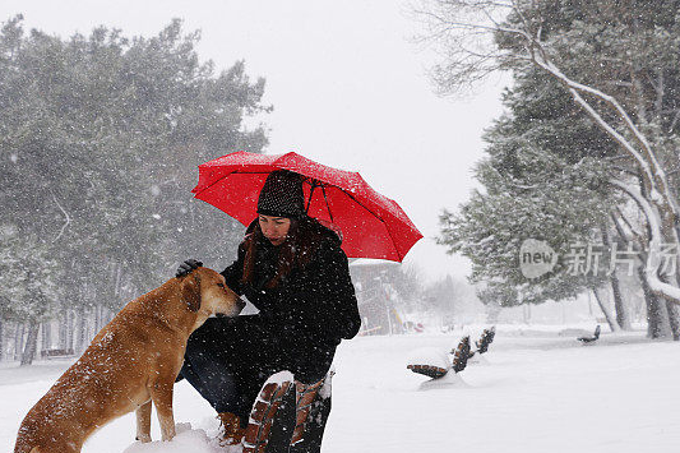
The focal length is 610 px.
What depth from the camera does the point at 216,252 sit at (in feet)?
128

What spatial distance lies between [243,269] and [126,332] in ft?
3.09

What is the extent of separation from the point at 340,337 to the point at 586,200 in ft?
55.5

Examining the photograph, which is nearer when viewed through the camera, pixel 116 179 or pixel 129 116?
pixel 116 179

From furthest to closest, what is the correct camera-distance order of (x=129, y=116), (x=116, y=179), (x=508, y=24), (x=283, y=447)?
(x=129, y=116) > (x=116, y=179) > (x=508, y=24) > (x=283, y=447)

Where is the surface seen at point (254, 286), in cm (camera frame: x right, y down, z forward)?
(-55, 38, 381)

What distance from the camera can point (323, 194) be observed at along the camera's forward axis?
14.2 feet

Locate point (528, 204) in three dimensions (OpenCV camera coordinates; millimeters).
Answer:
(5505, -609, 18435)

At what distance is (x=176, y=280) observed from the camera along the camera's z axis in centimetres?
345

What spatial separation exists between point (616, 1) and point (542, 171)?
5.32 metres

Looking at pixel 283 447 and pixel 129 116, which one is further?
pixel 129 116

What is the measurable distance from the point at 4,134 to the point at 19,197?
3.39 meters

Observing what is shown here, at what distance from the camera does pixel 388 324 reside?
73103 mm

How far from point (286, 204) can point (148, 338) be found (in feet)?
3.78

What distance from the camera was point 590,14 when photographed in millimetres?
19768

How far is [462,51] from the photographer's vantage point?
58.8 feet

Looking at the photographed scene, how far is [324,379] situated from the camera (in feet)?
12.1

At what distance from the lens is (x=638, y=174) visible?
20.2 m

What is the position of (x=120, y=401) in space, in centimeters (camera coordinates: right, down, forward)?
(-109, 87, 290)

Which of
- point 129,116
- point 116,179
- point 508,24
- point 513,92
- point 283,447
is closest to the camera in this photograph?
point 283,447

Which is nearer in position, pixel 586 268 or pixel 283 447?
pixel 283 447

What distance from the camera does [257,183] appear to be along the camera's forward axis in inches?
179

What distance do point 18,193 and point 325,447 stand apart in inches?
1067
